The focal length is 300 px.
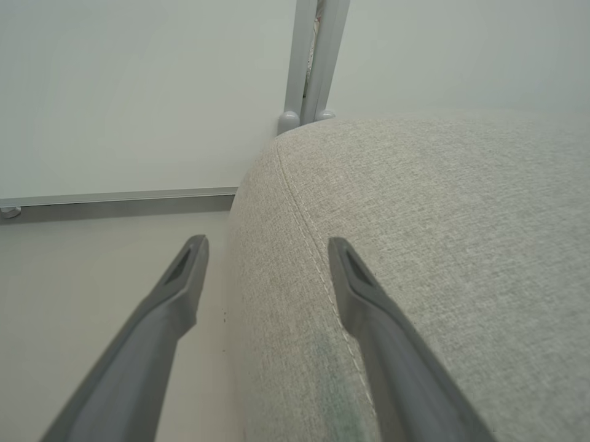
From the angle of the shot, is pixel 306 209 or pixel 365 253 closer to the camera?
pixel 365 253

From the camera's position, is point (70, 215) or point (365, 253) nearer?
point (365, 253)

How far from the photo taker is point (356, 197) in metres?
0.18

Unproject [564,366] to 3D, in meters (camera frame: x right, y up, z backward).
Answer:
(0.095, -0.051, -0.113)

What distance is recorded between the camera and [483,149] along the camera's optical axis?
8.66 inches

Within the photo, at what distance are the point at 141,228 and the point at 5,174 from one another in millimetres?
235

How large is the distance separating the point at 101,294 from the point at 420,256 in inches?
18.52

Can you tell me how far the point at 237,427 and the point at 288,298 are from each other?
0.27 m

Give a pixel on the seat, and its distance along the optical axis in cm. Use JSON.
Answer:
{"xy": [447, 245], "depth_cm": 15.3}

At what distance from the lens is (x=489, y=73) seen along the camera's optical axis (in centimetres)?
56.3

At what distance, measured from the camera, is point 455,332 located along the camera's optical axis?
4.88 inches

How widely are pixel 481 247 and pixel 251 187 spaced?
0.528 ft

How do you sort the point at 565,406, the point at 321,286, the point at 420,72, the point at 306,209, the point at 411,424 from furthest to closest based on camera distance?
1. the point at 420,72
2. the point at 306,209
3. the point at 321,286
4. the point at 565,406
5. the point at 411,424

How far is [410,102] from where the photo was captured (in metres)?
0.56

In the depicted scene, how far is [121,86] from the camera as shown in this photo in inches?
16.17

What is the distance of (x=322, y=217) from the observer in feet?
0.58

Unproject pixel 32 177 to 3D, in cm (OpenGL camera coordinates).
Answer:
(-44.4, 7.5, -45.2)

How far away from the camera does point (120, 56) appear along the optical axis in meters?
0.39
